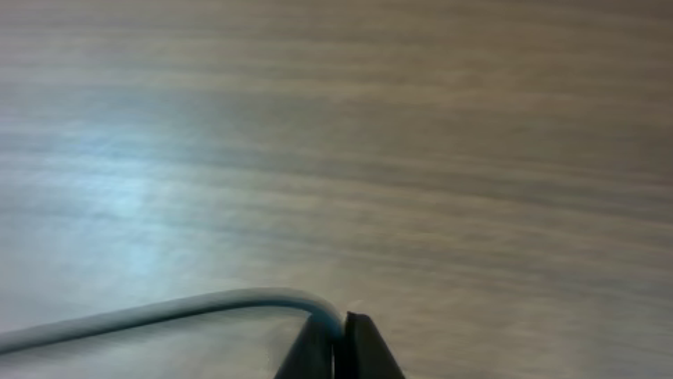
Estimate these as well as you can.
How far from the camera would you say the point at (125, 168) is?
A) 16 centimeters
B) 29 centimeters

B)

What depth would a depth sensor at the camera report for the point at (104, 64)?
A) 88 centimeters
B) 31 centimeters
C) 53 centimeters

B)

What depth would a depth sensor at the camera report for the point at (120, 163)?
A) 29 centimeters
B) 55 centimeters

A)

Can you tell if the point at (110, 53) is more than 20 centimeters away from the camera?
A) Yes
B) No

A)

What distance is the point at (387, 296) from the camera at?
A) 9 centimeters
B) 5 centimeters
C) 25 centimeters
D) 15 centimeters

C)

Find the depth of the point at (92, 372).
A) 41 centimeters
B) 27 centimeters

B)

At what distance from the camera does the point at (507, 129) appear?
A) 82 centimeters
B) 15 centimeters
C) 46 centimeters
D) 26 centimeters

D)

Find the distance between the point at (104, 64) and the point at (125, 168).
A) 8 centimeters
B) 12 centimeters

A)

